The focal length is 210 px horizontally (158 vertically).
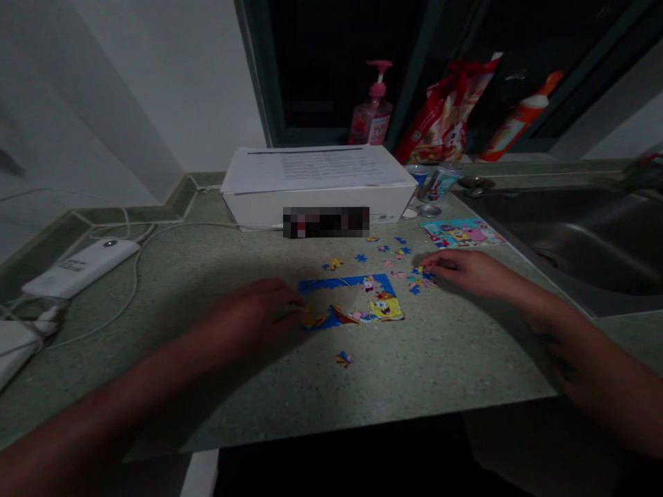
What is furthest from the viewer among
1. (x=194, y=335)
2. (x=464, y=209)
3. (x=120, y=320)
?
(x=464, y=209)

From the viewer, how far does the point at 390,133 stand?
621 mm

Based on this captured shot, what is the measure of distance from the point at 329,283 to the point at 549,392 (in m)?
0.320

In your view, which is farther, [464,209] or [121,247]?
[464,209]

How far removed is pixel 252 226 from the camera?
414mm

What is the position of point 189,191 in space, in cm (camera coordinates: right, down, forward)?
(-35.5, -18.8, 52.4)

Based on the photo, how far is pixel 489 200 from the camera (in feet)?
1.852

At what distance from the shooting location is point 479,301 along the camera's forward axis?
34.7cm

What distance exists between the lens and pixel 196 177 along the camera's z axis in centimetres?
54.8

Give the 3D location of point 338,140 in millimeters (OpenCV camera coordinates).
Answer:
(22, -460, 690)

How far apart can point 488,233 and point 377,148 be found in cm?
35.3

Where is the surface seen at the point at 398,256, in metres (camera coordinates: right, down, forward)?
(0.128, 0.020, 0.410)

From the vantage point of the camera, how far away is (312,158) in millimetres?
448

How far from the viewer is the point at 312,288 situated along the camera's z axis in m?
0.354

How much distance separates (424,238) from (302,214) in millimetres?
259

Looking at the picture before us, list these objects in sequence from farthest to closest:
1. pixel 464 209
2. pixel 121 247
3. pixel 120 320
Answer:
1. pixel 464 209
2. pixel 121 247
3. pixel 120 320

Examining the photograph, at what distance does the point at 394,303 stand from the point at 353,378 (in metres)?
0.142

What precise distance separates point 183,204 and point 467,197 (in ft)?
2.320

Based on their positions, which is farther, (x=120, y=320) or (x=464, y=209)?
(x=464, y=209)

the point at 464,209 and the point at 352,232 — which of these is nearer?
the point at 352,232

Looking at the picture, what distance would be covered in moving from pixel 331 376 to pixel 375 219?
14.38 inches

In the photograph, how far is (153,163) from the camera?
1.385ft

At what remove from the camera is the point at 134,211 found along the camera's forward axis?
41.6cm
